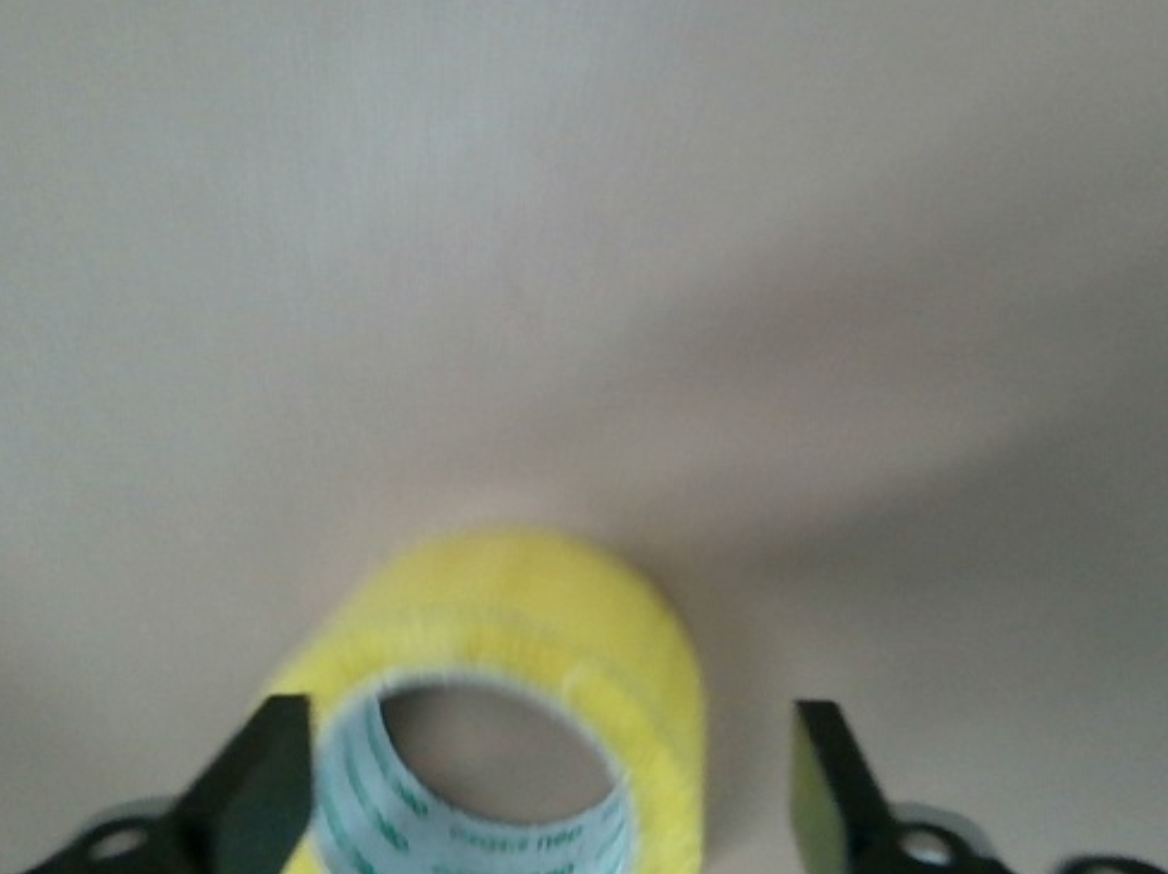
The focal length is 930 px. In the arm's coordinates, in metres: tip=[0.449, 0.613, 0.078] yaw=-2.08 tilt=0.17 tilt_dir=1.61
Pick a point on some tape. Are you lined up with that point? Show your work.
Tape: pixel (567, 655)
Spot straight below the gripper: (597, 630)
Error right in the image ≈ -0.005 m
Error up in the image ≈ -0.002 m
Image right, in the arm's axes = (cos(yaw), sin(yaw)) = (cos(-2.08), sin(-2.08)) = (-0.487, -0.873)
Image up, in the arm's axes = (-sin(yaw), cos(yaw)) = (0.873, -0.487)
Move = error right × image right + error up × image up = -0.005 × (-0.487, -0.873) + (-0.002) × (0.873, -0.487) = (0.001, 0.005) m
New position = tip + move = (0.449, 0.613) + (0.001, 0.005) = (0.450, 0.618) m
Length of the move = √(0.001² + 0.005²) = 0.005 m
Lined up (within 0.02 m)? 0.005 < 0.02, so yes
